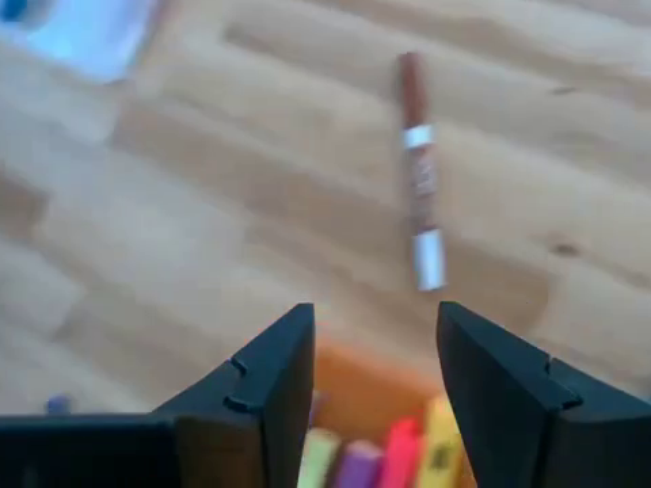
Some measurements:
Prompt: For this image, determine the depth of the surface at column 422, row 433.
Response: 22.8cm

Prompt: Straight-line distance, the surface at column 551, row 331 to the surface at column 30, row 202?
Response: 33.2cm

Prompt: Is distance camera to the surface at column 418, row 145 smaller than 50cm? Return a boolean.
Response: True

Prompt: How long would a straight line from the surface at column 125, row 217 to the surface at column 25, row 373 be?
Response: 11.7cm

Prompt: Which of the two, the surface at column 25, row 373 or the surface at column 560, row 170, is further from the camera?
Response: The surface at column 25, row 373

